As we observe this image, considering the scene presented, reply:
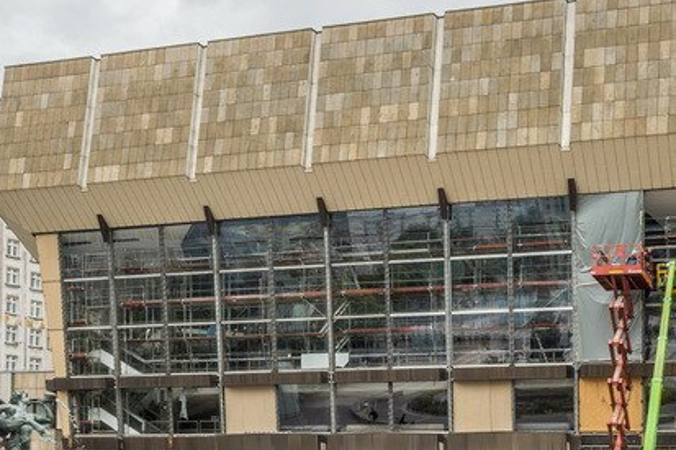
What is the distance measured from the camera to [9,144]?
221 feet

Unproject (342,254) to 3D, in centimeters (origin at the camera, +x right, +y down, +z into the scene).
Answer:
(22, 135, 6466)

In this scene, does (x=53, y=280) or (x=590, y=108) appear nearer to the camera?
(x=590, y=108)

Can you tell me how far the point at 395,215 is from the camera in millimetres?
63488

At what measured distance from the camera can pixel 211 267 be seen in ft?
219

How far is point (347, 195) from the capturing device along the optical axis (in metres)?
63.0

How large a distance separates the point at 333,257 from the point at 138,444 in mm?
13346

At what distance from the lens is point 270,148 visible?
6259 centimetres

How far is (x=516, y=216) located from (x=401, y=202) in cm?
503

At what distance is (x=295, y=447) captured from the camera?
64643mm

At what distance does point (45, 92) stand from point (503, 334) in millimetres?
24584

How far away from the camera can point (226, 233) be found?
66369 millimetres

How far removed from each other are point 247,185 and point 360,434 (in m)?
12.3

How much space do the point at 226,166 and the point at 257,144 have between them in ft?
5.60

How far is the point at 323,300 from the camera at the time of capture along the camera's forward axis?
213 ft

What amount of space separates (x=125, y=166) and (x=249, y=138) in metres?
6.25

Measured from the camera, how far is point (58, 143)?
66.7 metres

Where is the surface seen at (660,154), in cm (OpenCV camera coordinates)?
(1301, -283, 5781)

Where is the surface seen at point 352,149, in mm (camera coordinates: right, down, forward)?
(624, -3226, 61150)
